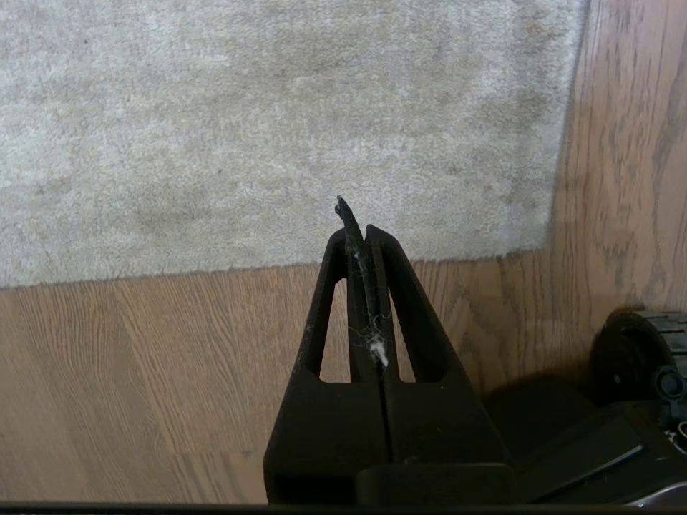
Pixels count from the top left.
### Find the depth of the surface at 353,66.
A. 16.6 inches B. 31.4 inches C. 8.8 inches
A

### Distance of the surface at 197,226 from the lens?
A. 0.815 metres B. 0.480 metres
B

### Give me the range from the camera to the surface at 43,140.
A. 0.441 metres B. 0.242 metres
A

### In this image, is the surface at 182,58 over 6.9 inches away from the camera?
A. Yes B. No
A

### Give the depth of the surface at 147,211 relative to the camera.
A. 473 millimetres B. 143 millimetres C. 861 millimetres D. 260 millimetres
A

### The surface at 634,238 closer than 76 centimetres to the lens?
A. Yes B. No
A

